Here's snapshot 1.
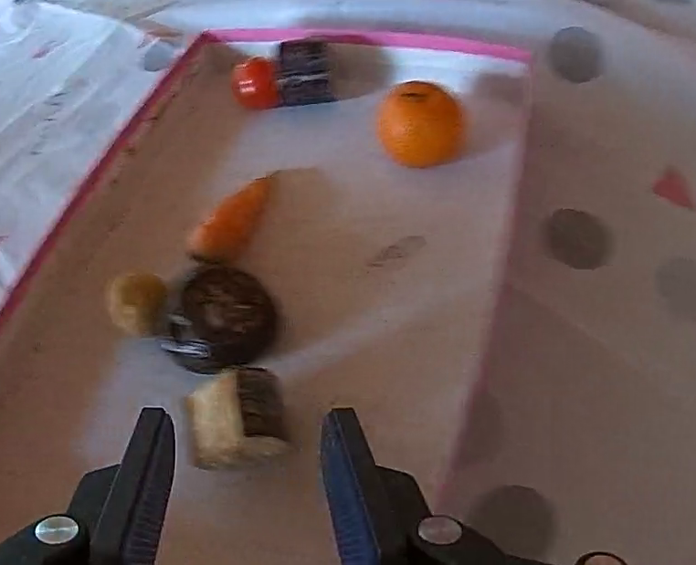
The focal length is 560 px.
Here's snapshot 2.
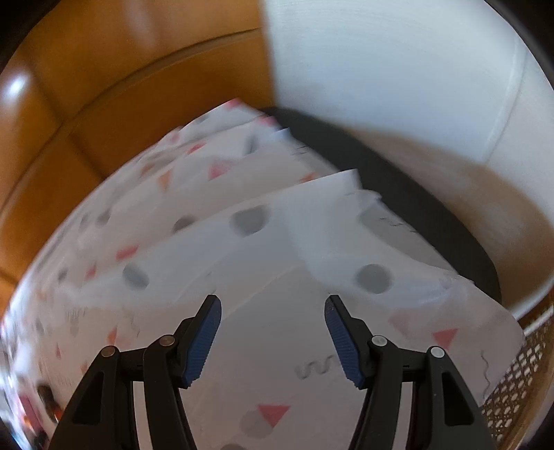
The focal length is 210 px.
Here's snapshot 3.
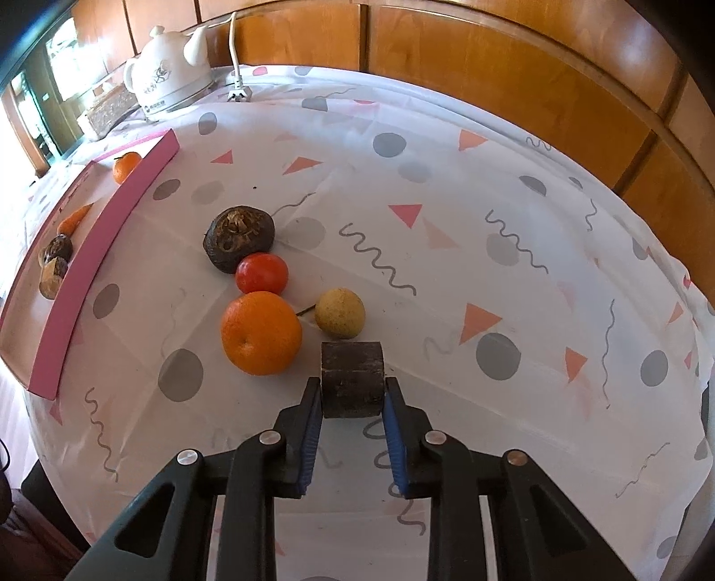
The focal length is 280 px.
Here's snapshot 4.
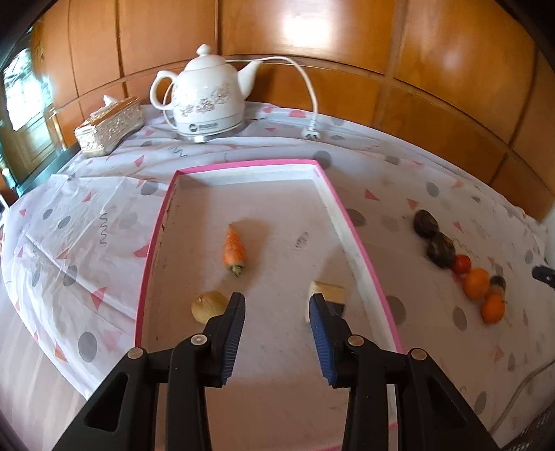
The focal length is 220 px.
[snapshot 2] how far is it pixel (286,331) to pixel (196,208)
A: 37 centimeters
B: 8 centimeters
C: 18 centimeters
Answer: C
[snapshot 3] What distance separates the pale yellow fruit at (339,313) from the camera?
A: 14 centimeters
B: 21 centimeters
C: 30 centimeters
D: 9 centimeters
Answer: A
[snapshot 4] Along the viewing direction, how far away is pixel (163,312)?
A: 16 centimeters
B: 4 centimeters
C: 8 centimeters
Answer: A
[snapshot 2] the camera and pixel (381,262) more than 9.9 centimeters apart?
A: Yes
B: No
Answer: A
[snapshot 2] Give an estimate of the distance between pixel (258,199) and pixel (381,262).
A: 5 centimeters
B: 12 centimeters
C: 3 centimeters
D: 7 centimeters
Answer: B
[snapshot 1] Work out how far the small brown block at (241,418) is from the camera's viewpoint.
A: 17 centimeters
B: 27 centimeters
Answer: A
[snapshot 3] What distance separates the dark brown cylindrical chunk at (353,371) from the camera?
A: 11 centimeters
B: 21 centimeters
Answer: A
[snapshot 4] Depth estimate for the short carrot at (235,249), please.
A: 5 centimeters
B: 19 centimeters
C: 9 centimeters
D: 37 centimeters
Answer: B
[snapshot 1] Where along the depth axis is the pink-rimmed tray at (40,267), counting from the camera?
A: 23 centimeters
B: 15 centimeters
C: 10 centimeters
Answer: A
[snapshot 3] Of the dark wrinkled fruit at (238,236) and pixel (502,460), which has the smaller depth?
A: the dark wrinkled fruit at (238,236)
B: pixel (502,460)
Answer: B
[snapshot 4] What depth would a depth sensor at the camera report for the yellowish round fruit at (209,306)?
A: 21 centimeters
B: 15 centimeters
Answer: B
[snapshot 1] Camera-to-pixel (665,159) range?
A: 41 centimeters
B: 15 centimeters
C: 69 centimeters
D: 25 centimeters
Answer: D
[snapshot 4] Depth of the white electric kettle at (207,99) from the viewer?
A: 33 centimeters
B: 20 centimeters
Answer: A
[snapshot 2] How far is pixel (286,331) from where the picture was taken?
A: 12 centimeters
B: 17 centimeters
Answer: B
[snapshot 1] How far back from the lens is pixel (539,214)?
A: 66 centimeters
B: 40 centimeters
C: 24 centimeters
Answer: C
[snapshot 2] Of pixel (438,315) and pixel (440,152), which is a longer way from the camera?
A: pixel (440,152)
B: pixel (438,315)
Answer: A
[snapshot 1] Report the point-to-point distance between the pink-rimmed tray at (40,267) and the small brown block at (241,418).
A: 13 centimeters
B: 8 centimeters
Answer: A
